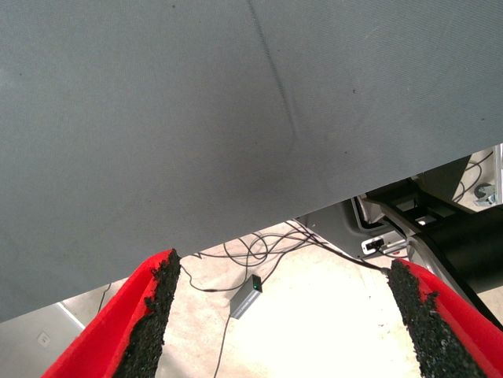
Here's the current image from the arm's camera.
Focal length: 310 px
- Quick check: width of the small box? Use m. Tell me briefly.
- About 0.08 m, judging by the image.
